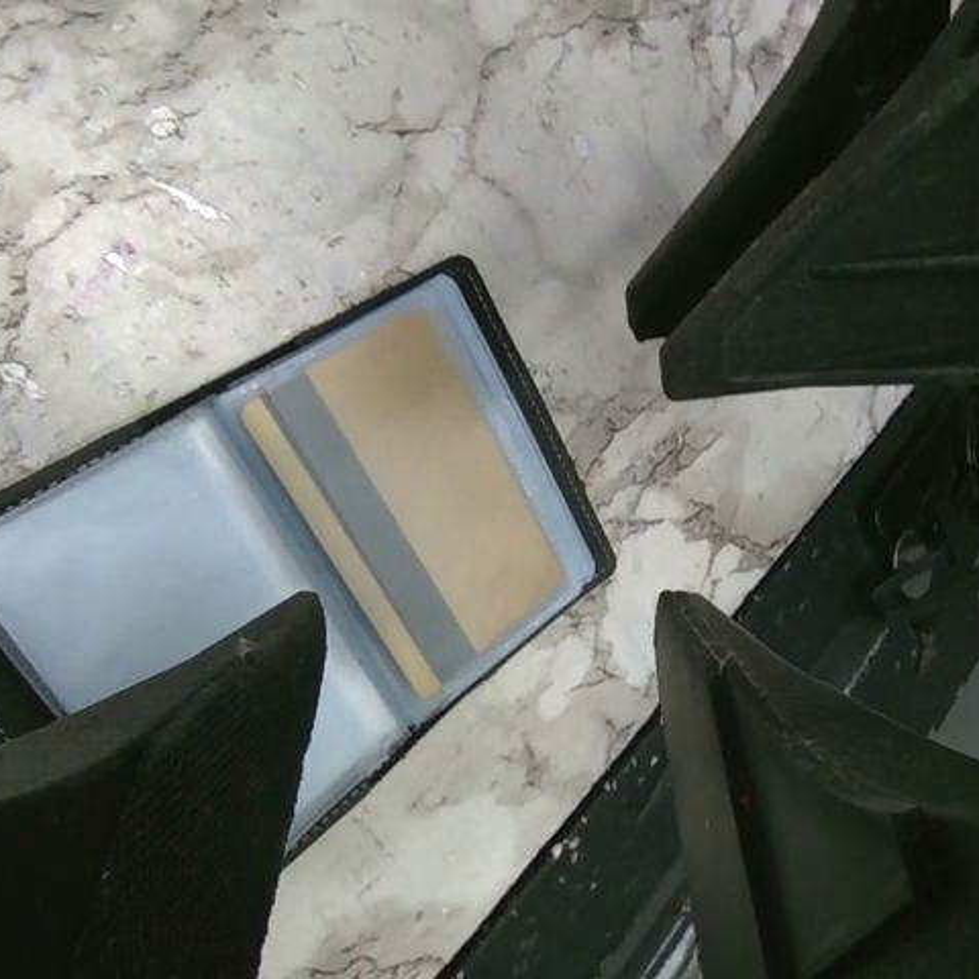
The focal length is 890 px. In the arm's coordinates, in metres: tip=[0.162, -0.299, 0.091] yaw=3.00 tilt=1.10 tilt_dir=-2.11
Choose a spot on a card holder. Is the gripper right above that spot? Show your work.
Card holder: pixel (353, 478)
Spot straight below the gripper: (290, 601)
Error right in the picture ≈ 0.010 m
Error up in the picture ≈ 0.030 m
Picture right, in the arm's axes = (cos(yaw), sin(yaw)) = (cos(3.00), sin(3.00)) = (-0.990, 0.141)
Picture up, in the arm's axes = (-sin(yaw), cos(yaw)) = (-0.141, -0.990)
Move = error right × picture right + error up × picture up = 0.010 × (-0.990, 0.141) + 0.030 × (-0.141, -0.990) = (-0.014, -0.028) m
Goal = tip + move = (0.162, -0.299) + (-0.014, -0.028) = (0.148, -0.327) m
Length of the move = √((-0.014)² + (-0.028)²) = 0.031 m
Lined up (within 0.02 m)? 0.031 ≥ 0.02, so no
